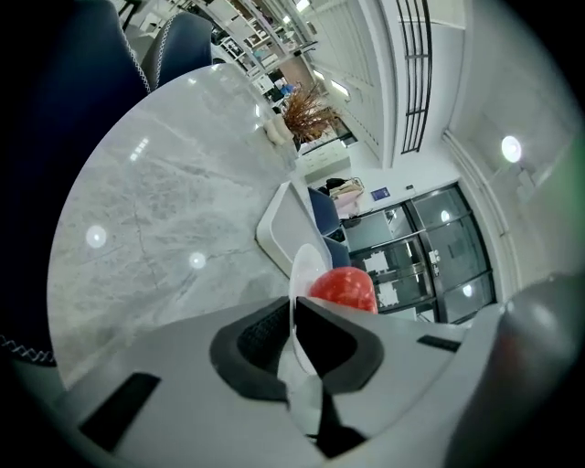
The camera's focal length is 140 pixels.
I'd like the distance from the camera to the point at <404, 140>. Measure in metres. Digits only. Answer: 2.588
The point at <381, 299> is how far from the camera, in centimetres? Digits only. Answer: 277.1
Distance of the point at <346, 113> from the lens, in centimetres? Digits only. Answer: 420.8
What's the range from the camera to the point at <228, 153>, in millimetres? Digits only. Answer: 235
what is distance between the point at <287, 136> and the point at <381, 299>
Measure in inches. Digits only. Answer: 147.5
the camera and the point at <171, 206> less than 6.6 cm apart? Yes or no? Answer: no
